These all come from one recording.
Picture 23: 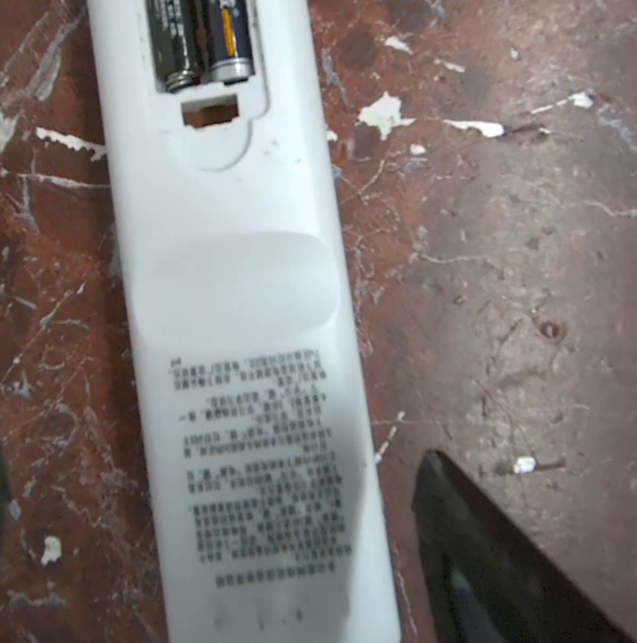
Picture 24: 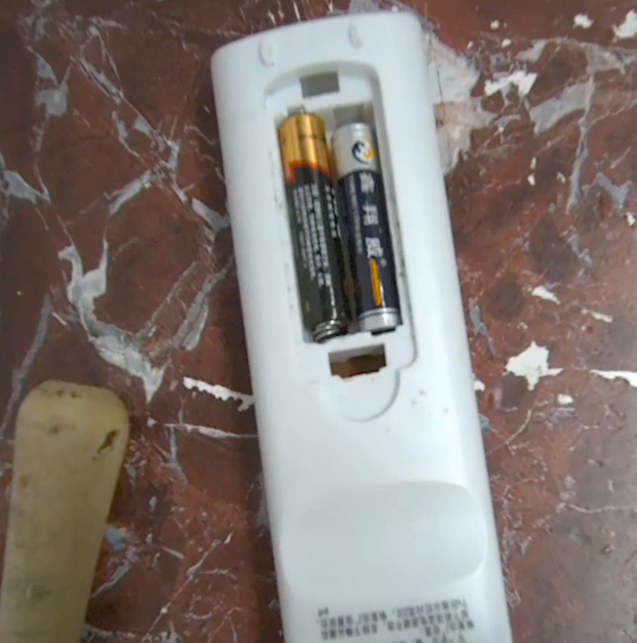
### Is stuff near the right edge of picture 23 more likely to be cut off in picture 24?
Yes.

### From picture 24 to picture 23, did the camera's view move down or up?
Down.

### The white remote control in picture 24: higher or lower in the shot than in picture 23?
Lower.

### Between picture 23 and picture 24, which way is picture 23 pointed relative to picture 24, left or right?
Right.

